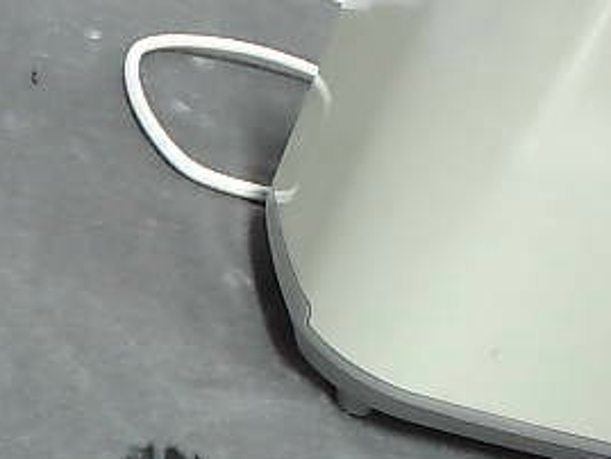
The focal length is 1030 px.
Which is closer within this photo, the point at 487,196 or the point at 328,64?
the point at 487,196

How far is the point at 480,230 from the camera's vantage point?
0.317 meters

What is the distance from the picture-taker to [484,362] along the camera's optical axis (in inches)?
13.42

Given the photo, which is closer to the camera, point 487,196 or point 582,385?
point 487,196

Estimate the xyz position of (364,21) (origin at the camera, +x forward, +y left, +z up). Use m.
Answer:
(0.365, -0.020, 0.071)

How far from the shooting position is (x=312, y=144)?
392mm

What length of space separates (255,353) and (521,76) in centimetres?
14.0

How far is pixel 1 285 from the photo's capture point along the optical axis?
355 millimetres

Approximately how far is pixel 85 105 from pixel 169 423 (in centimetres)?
22.4

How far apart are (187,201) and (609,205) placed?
0.198m

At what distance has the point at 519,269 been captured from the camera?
32.2cm

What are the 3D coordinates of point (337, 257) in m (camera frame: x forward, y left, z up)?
(0.347, -0.010, -0.010)

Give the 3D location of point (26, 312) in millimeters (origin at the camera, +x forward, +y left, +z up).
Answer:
(347, 96, -29)

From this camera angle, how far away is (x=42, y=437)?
0.299m

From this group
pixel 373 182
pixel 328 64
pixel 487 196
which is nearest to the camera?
pixel 487 196

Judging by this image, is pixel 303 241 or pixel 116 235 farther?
pixel 116 235

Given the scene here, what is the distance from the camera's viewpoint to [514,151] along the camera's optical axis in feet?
0.998

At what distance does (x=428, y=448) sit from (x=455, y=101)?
4.95 inches

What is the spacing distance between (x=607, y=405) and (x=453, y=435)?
0.053 m

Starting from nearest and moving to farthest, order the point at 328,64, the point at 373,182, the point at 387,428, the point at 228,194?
the point at 373,182, the point at 387,428, the point at 328,64, the point at 228,194

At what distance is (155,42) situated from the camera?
1.928 ft

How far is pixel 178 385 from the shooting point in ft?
1.127

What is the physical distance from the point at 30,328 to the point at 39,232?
0.061 metres
